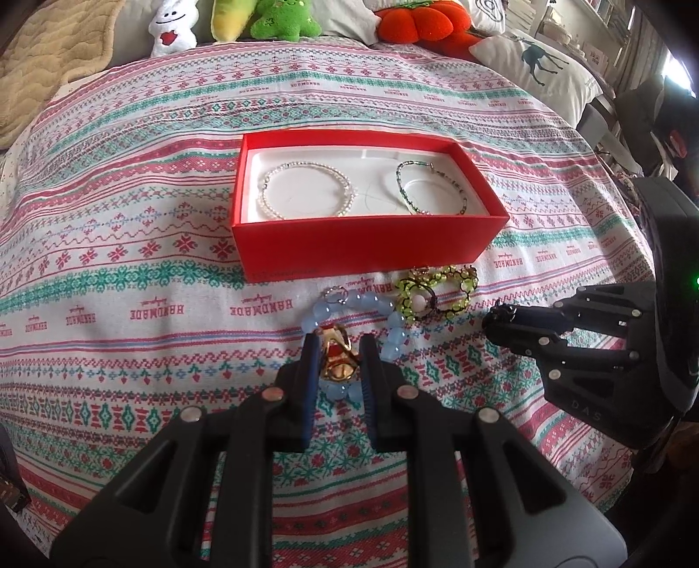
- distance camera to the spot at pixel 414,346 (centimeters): 17
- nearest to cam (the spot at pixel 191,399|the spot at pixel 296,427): spot at pixel 296,427
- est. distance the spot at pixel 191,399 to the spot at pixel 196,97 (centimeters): 37
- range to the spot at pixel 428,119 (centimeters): 32
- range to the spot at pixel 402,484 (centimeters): 11
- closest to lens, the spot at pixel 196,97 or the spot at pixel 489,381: spot at pixel 489,381
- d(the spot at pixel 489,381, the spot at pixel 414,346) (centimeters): 6
